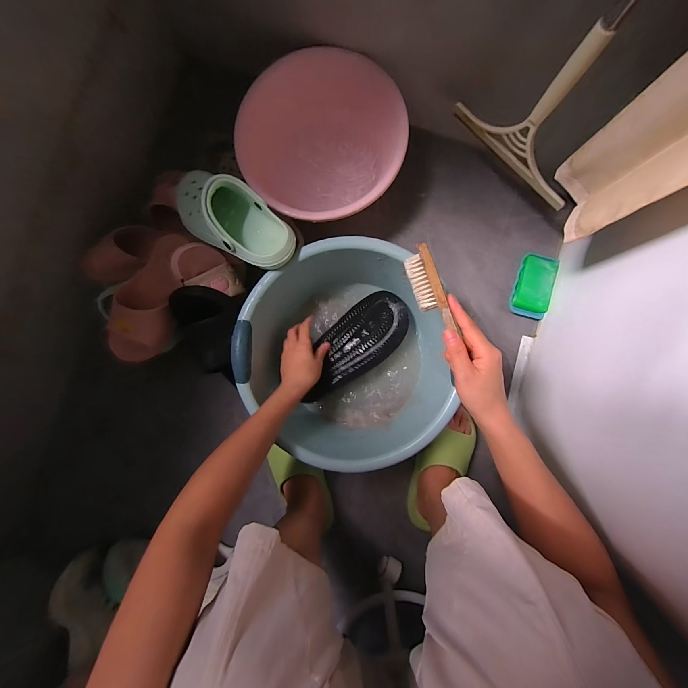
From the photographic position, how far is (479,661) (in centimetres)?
19.8

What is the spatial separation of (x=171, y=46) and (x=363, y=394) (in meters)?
0.780

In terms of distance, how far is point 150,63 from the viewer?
573 millimetres

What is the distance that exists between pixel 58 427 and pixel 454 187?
1011 mm

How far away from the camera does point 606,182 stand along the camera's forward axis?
385 millimetres

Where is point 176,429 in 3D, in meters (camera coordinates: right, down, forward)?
(-0.415, 0.212, 0.732)

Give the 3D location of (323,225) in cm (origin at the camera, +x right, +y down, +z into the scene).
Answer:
(-4.5, -25.6, 63.6)

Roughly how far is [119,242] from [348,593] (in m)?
0.806

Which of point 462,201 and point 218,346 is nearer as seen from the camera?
point 218,346

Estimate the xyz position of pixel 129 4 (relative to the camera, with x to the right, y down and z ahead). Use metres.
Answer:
(-0.373, -0.590, 0.513)

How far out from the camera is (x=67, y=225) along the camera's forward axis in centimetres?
55.6

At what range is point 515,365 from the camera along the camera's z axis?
0.612 meters

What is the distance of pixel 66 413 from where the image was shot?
2.201ft

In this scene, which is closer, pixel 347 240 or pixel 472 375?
pixel 472 375

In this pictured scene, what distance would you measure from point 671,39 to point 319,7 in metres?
0.525

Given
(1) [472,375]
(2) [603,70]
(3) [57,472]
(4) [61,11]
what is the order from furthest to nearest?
(3) [57,472] → (4) [61,11] → (2) [603,70] → (1) [472,375]

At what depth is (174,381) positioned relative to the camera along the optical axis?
721 mm

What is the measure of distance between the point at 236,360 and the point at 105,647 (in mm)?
326

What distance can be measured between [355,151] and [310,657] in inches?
30.24

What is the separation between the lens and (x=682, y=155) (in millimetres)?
296

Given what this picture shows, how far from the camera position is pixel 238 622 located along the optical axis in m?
0.225

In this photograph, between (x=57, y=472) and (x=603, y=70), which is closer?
(x=603, y=70)

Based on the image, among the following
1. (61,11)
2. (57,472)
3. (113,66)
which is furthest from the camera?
(57,472)
